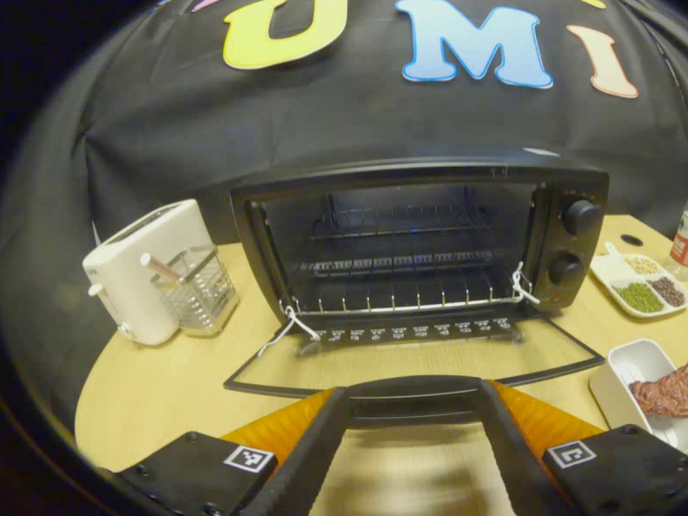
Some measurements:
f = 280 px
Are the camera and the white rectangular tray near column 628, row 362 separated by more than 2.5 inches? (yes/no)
Yes
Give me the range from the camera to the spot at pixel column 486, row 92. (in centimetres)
Approx. 43.3 centimetres
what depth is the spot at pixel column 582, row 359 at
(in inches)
Approx. 7.3 inches
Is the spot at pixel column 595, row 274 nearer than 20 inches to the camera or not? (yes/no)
Yes
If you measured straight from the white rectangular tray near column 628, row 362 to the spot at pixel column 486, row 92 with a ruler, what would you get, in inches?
Approx. 23.8 inches
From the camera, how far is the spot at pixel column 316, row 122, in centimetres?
Approx. 51.2 centimetres
